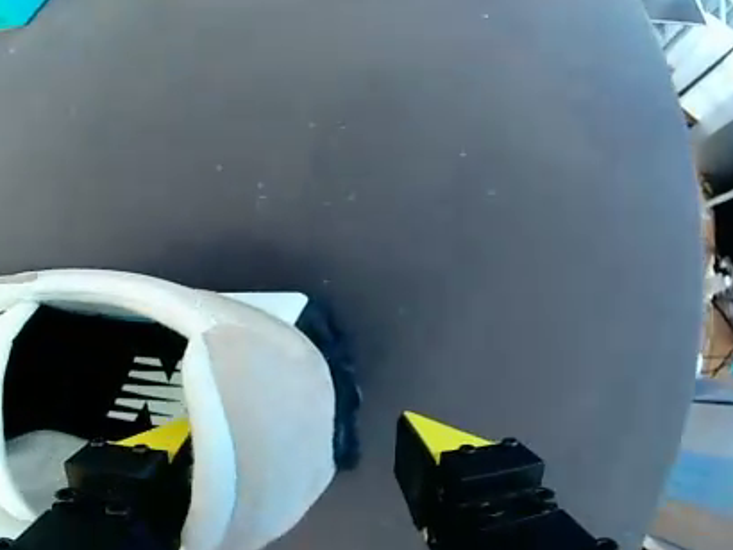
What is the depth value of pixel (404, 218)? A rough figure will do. 19 centimetres
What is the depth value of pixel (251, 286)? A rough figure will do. 18 centimetres
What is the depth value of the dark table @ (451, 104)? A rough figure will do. 21 centimetres
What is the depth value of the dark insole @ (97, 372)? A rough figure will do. 12 centimetres
